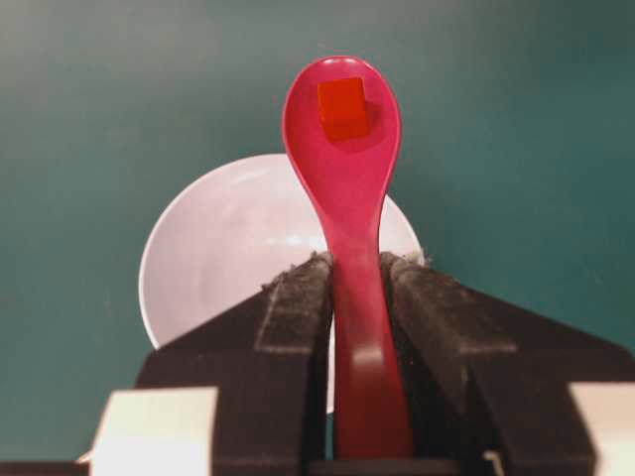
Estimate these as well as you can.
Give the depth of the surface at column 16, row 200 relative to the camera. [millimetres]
~419 millimetres

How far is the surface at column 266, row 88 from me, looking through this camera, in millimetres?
~468 millimetres

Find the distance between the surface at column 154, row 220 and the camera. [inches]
~16.5 inches

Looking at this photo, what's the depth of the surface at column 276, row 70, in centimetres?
~47.4 centimetres

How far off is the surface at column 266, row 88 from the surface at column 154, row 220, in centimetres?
~12.9 centimetres

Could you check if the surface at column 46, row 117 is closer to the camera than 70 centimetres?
Yep

